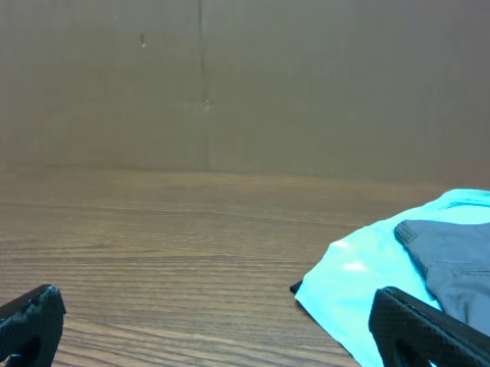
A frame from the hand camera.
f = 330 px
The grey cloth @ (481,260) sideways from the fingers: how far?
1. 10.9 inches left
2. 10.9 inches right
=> 2.
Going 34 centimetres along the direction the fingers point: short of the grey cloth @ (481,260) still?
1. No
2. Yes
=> 1.
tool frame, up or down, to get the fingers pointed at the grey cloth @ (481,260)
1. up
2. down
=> 2.
